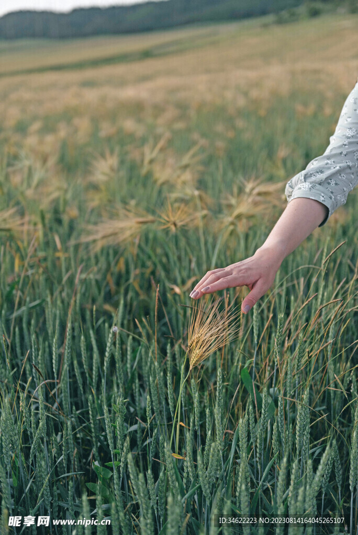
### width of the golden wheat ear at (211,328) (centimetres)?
about 9.2 cm

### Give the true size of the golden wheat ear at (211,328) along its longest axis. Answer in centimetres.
about 14.9 cm

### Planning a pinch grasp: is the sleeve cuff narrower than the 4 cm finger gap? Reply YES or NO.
NO

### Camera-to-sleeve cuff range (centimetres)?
about 121.5 cm

